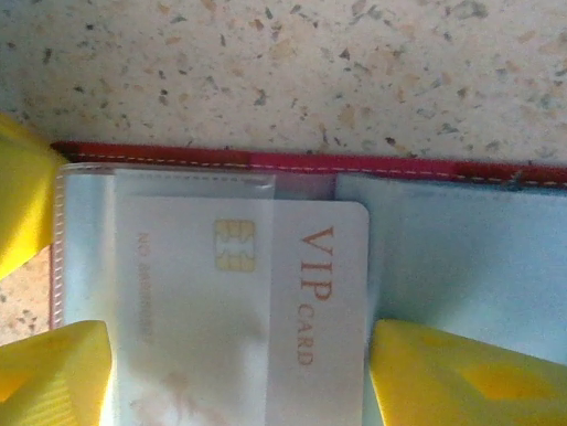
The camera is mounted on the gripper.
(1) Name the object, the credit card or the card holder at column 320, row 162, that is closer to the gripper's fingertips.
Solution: credit card
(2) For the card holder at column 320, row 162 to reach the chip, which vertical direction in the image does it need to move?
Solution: down
